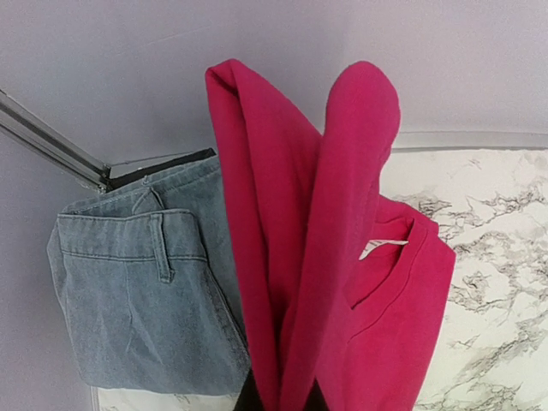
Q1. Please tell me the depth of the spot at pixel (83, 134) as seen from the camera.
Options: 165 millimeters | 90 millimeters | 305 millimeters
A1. 305 millimeters

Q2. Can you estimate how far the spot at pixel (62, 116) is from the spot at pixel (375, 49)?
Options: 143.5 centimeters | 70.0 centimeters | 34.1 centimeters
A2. 34.1 centimeters

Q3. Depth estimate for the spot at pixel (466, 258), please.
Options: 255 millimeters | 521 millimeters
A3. 255 millimeters

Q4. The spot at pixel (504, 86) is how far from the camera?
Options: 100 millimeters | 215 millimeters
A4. 215 millimeters

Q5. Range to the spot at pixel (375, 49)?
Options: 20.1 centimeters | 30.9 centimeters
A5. 20.1 centimeters

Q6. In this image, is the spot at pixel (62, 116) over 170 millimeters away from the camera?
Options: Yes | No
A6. Yes

